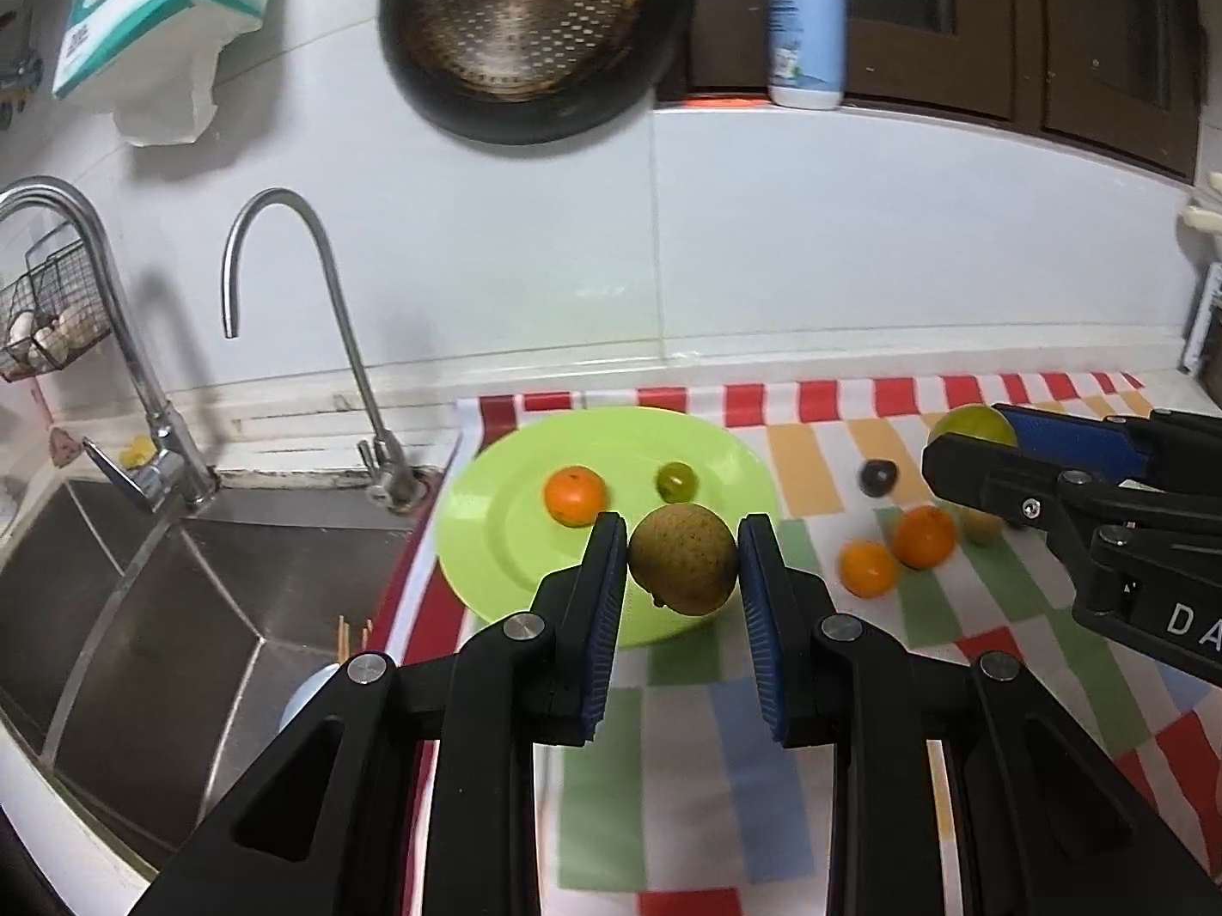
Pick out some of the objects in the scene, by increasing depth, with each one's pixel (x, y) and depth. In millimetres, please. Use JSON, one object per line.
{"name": "orange fruit", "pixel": [866, 569], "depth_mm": 266}
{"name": "orange fruit", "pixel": [925, 536], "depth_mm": 278}
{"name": "light green plate", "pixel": [497, 540], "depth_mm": 312}
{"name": "orange fruit", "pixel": [574, 496], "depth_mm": 317}
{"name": "dark purple fruit", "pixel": [878, 478], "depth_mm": 342}
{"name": "metal faucet", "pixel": [394, 485], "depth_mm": 348}

